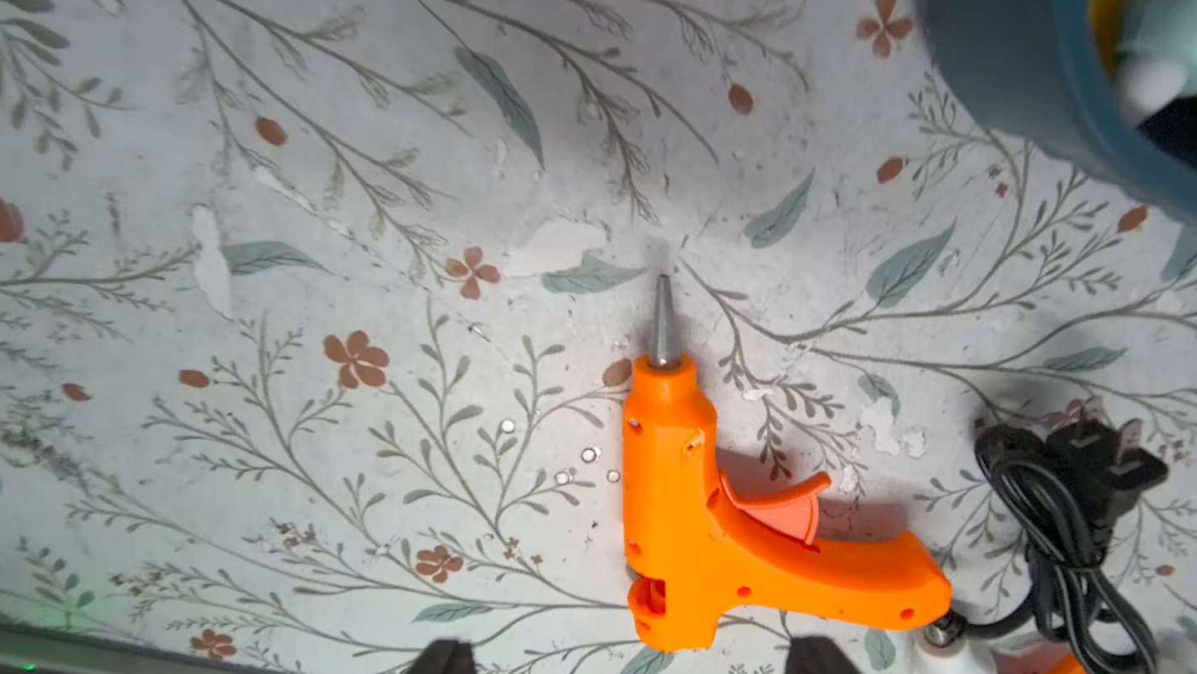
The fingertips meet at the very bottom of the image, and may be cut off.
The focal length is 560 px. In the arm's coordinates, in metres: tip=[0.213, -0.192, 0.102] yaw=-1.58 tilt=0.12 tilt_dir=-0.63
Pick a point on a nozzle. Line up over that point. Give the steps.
Nozzle: at (663, 326)
Spot straight below the gripper: (641, 426)
Gap right in the image ≈ 0.008 m
Gap up in the image ≈ 0.025 m
Image right, in the arm's axes = (cos(yaw), sin(yaw)) = (cos(-1.58), sin(-1.58)) = (-0.009, -1.000)
Image up, in the arm's axes = (-sin(yaw), cos(yaw)) = (1.000, -0.009)
Move = gap right · image right + gap up · image up = 0.008 · (-0.009, -1.000) + 0.025 · (1.000, -0.009) = (0.025, -0.008) m
Goal = tip + move = (0.213, -0.192) + (0.025, -0.008) = (0.238, -0.200) m
Distance to move = √(0.025² + (-0.008)²) = 0.026 m
Lined up before moving (within 0.02 m)? 0.026 ≥ 0.02, so no
